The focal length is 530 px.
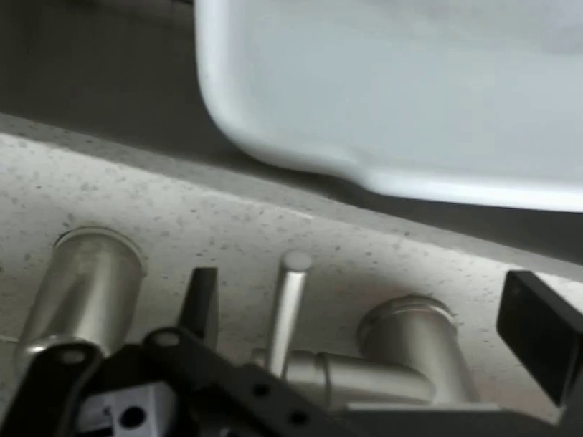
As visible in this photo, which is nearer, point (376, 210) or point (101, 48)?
point (376, 210)

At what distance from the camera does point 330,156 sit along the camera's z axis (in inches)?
10.54

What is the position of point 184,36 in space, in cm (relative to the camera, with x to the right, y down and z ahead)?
(-7.9, -13.4, 38.6)

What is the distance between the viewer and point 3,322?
0.895 feet

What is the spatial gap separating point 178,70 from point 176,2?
0.300 feet

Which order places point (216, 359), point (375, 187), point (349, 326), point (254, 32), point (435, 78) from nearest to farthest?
point (216, 359) < point (375, 187) < point (349, 326) < point (254, 32) < point (435, 78)

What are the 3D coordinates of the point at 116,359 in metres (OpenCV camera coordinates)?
(-0.038, 0.031, 0.112)

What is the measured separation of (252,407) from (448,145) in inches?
8.99

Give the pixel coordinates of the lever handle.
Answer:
[288, 314]

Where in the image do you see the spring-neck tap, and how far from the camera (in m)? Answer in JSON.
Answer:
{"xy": [416, 349], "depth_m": 0.256}

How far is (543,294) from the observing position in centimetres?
14.3

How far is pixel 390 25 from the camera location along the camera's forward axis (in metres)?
0.387

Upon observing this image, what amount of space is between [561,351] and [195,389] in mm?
92

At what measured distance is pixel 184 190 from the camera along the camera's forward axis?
234 millimetres

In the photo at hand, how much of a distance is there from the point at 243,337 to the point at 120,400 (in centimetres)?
18.2

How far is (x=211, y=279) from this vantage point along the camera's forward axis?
0.475 feet

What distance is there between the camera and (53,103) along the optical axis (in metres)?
0.251

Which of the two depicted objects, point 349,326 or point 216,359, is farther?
point 349,326

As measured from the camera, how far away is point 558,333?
133 millimetres
